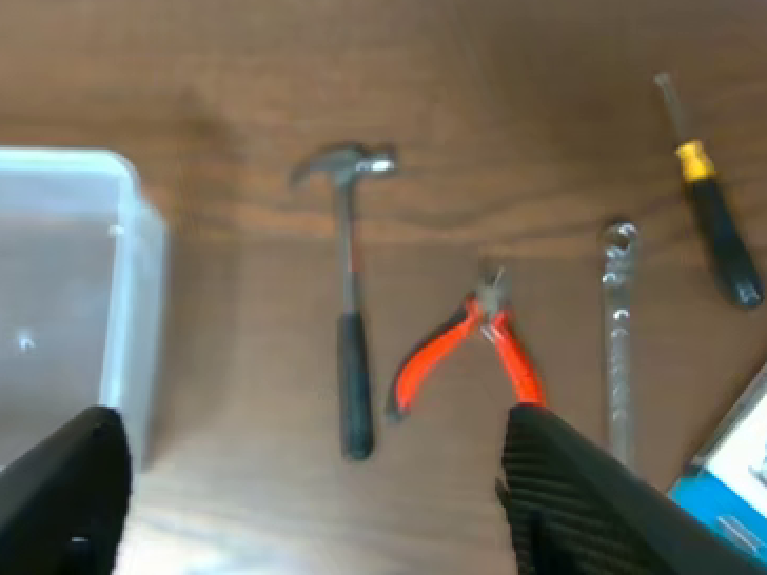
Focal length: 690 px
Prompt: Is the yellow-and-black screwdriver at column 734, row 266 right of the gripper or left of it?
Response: right

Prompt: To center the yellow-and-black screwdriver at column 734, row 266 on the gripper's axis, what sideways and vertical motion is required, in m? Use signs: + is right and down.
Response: [0.240, 0.116]

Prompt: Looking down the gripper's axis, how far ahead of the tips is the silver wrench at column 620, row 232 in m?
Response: 0.294

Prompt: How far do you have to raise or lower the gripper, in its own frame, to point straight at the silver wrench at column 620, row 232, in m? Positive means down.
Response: 0.110

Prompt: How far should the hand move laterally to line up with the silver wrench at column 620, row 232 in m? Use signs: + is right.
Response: 0.187

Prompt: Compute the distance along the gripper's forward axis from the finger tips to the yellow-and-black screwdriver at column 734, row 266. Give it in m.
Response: 0.264

